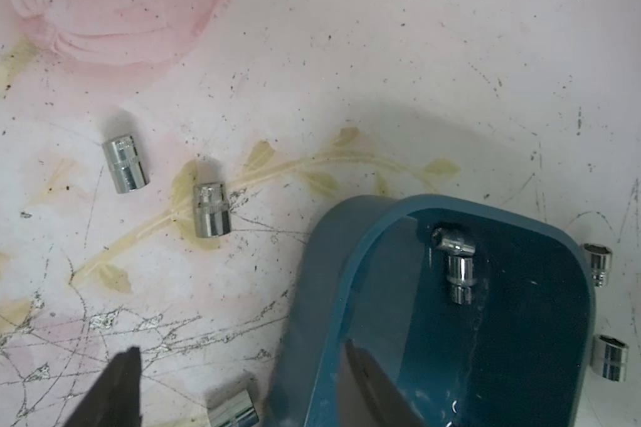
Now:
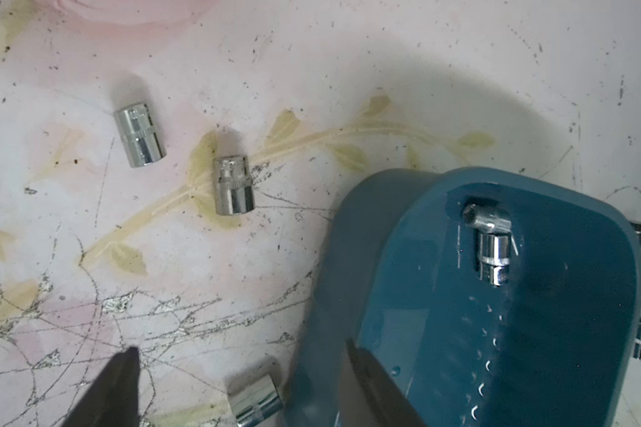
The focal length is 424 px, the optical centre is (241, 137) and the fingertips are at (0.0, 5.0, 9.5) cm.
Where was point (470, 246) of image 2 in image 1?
[439, 267]
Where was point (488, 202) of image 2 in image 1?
[454, 226]
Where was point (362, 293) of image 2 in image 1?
[334, 312]
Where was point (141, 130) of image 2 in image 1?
[127, 159]
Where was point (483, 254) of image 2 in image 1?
[452, 275]
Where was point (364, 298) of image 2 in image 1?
[336, 317]
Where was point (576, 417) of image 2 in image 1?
out of view
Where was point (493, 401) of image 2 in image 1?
[465, 418]
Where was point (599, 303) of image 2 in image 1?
[558, 322]
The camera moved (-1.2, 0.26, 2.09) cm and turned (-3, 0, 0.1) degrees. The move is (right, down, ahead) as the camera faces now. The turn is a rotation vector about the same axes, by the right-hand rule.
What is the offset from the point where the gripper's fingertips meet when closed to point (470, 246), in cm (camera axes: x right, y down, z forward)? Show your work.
In image 1: (439, 267)
Lens distortion: small
Corrected for the turn = (439, 267) rotated by (3, 0, -0.1) degrees = (436, 243)
Disparity in x = 436 - 470 = -34 px
Pixels from centre = 436 - 241 = 195 px
Depth = (focal length · move right - pixels from centre · move ahead) / disparity = (424 · (-1.2) - 195 · 2.09) / (-34) = (-508.8 - 407.55) / (-34) = -916.35 / (-34) = 27.0 cm
Right of the camera ≈ 14.6 cm
Down from the camera ≈ 6.5 cm
Offset = (right, down, depth) - fingertips = (14.6, 6.5, 27.0) - (0.0, 5.0, 9.5) = (14.6, 1.5, 17.5) cm
Would the fingertips close on that exact spot? no
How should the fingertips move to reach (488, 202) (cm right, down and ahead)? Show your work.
In image 1: (454, 226)
Lens distortion: small
Corrected for the turn = (454, 226) rotated by (3, 0, -0.1) degrees = (452, 203)
Disparity in x = 452 - 488 = -36 px
Pixels from centre = 452 - 241 = 211 px
Depth = (focal length · move right - pixels from centre · move ahead) / disparity = (424 · (-1.2) - 211 · 2.09) / (-36) = (-508.8 - 440.99) / (-36) = -949.79 / (-36) = 26.4 cm
Right of the camera ≈ 15.4 cm
Down from the camera ≈ 3.8 cm
Offset = (right, down, depth) - fingertips = (15.4, 3.8, 26.4) - (0.0, 5.0, 9.5) = (15.4, -1.2, 16.9) cm
Would the fingertips close on that exact spot? no
